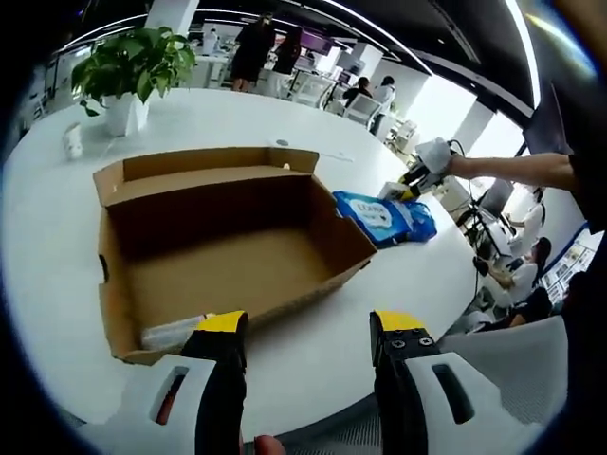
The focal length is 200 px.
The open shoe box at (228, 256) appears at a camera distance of 9.9 inches.
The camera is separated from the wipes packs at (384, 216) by 16.3 inches.
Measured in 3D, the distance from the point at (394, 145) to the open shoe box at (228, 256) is 193.2 inches.
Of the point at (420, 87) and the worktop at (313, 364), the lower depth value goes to the worktop at (313, 364).
